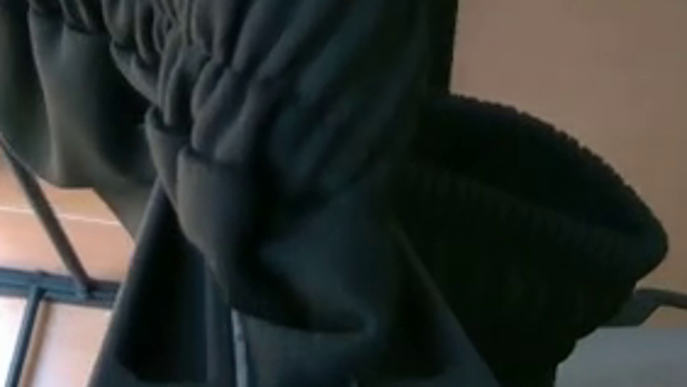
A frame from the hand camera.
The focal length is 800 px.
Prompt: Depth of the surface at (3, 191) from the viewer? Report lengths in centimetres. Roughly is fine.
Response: Estimated at 125 cm.

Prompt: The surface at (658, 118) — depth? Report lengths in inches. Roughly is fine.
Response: Around 57 in.

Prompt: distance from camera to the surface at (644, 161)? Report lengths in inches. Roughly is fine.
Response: I'd estimate 55 in.

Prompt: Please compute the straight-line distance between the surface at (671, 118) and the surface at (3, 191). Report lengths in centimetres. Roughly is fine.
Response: I'd say 113 cm.

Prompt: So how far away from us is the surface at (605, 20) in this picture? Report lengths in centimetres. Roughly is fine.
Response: That's 153 cm.

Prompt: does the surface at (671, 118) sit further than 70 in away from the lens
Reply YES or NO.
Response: NO

